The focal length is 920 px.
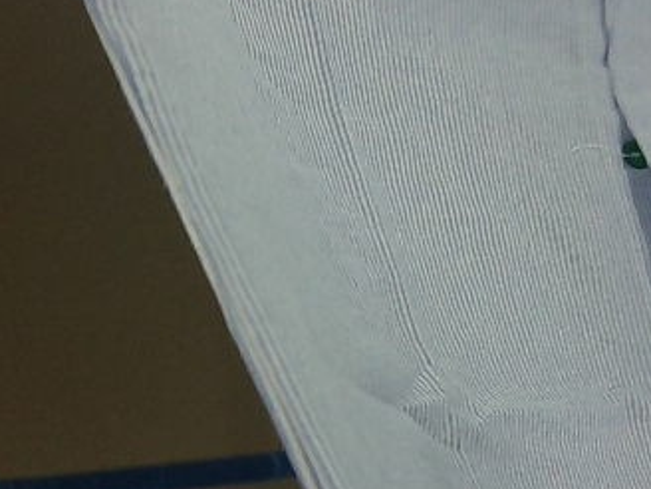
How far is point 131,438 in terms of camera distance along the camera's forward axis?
351 mm

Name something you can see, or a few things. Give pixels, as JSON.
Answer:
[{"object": "fabric", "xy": [511, 132]}]

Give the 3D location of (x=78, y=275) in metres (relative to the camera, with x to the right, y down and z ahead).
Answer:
(-0.093, 0.012, 0.351)

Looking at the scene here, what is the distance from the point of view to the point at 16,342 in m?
0.342

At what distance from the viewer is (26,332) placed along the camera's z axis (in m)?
0.344

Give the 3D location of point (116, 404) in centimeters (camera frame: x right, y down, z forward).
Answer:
(-7.9, 6.0, 35.1)

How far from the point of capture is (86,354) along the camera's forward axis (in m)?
0.350

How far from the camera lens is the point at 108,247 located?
1.166 feet

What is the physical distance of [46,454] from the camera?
342 millimetres

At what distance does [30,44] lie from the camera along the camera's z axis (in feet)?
1.157

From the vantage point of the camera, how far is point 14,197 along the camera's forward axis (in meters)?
0.347

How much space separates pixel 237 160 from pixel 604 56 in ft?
0.623
